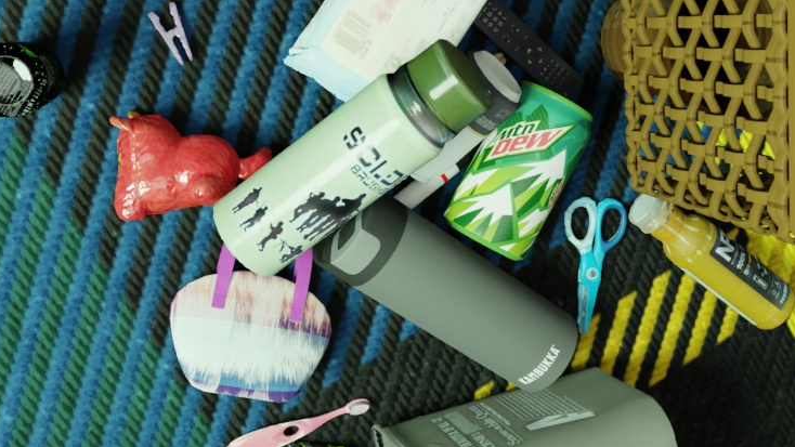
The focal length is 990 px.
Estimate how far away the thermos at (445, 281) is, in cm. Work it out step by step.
Edge pixels: (344, 224), (570, 363)
Actual size across the view ≈ 23.2 cm
Size in the image = sqrt((570 - 344)^2 + (363 - 224)^2) = 265 px
Depth = focal length * actual size / size in the image = 990 * 23.2 / 265 = 86.7 cm
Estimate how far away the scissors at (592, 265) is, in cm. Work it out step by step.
Edge pixels: (586, 196), (586, 332)
Actual size across the view ≈ 13.1 cm
Size in the image = 332 - 196 = 136 px
Depth = focal length * actual size / size in the image = 990 * 13.1 / 136 = 95.4 cm
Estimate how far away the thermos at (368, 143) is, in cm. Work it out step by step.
Edge pixels: (229, 253), (475, 64)
Actual size across the view ≈ 24.2 cm
Size in the image = sqrt((475 - 229)^2 + (253 - 64)^2) = 310 px
Depth = focal length * actual size / size in the image = 990 * 24.2 / 310 = 77.3 cm
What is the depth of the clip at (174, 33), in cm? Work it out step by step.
Edge pixels: (154, 11), (181, 65)
Actual size across the view ≈ 5.0 cm
Size in the image = sqrt((181 - 154)^2 + (65 - 11)^2) = 60 px
Depth = focal length * actual size / size in the image = 990 * 5.0 / 60 = 82.5 cm
